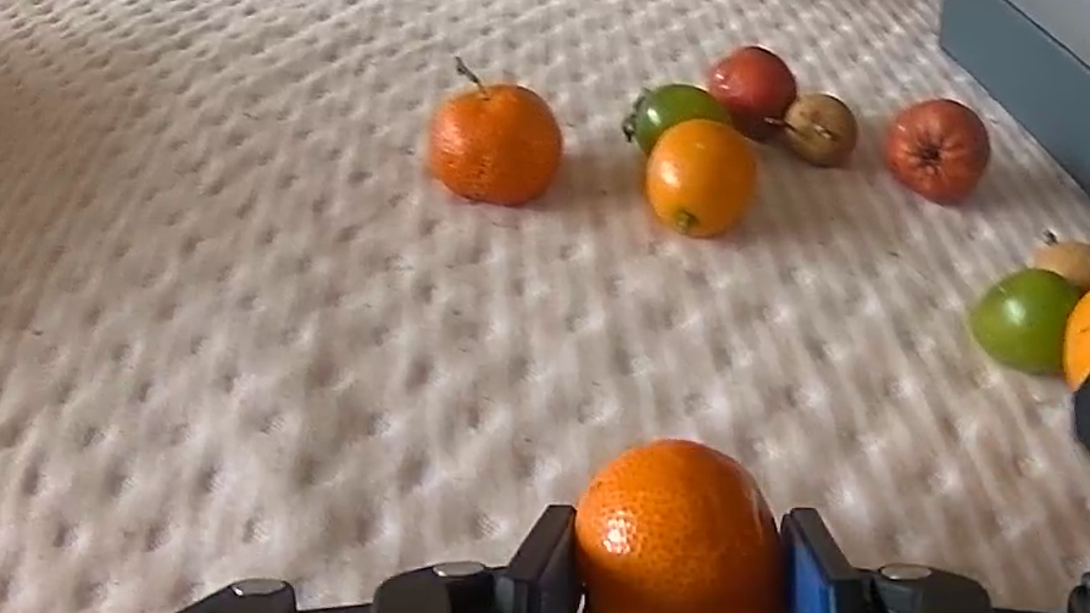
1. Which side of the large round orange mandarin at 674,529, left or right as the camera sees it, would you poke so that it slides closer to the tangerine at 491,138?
Right
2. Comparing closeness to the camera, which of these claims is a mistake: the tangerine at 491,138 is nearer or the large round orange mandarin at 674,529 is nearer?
The tangerine is nearer
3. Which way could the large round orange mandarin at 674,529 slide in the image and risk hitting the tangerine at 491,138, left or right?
Left
